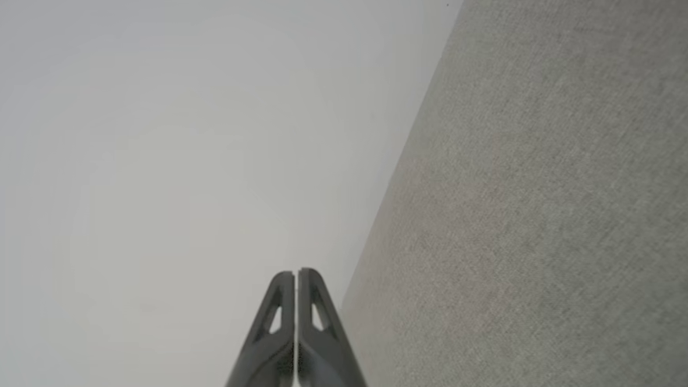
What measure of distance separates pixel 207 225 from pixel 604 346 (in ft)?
1.843

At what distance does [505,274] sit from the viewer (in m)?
0.204

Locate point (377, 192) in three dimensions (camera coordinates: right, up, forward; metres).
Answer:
(0.053, 0.001, 0.650)

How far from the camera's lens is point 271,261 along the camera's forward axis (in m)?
0.662

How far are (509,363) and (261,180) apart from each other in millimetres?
483

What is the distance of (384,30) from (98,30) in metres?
0.373

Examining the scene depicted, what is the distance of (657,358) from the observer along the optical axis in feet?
0.442

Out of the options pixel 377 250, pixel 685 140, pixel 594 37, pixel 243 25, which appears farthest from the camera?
pixel 243 25

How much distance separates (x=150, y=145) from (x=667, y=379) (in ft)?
1.917

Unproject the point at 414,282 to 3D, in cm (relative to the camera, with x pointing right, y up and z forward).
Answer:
(5.1, -6.6, 28.8)

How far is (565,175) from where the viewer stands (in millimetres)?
186

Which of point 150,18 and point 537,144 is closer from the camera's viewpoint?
point 537,144

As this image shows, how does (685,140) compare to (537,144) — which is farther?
(537,144)

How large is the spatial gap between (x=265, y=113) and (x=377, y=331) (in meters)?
0.371

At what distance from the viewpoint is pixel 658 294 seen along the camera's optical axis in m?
0.140

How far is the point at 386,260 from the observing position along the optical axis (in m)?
0.350

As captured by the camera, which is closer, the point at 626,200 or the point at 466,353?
the point at 626,200

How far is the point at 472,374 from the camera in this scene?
207 millimetres

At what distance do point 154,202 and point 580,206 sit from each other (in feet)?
1.838

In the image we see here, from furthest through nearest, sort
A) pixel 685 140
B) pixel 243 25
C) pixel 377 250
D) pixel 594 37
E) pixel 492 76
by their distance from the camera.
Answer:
pixel 243 25 > pixel 377 250 > pixel 492 76 > pixel 594 37 > pixel 685 140

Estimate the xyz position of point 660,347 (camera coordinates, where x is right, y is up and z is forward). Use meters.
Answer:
(0.105, -0.052, 0.135)

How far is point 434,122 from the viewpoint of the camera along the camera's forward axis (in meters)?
0.326

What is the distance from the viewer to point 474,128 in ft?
0.866
